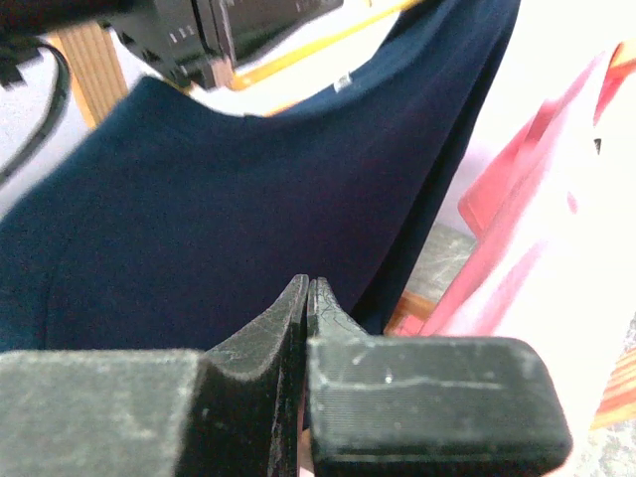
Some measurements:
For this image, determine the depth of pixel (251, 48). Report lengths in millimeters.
156 mm
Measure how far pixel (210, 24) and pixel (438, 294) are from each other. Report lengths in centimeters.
57.4 cm
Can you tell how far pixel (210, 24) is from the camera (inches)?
4.7 in
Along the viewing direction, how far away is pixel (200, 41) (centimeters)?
11.9 cm
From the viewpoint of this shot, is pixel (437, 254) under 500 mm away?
no
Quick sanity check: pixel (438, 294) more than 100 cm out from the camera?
no
